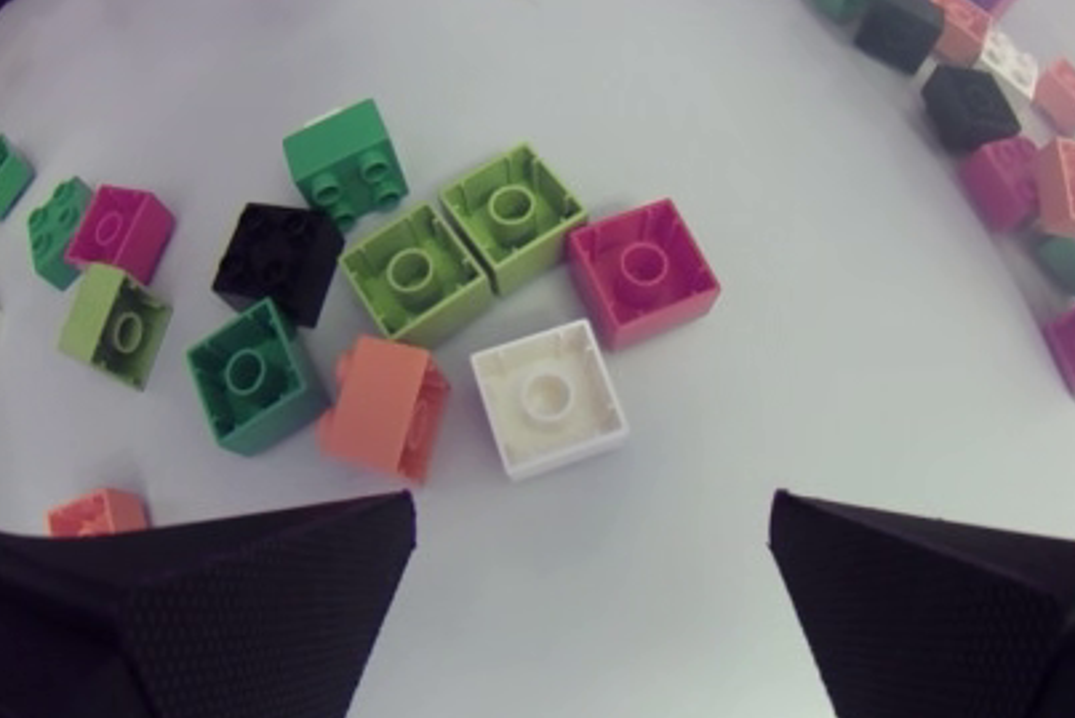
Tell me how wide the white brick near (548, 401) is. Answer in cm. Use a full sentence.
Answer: The white brick near (548, 401) measures 3.2 cm across.
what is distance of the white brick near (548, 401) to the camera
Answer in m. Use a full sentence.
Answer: The white brick near (548, 401) appears at a camera distance of 0.151 m.
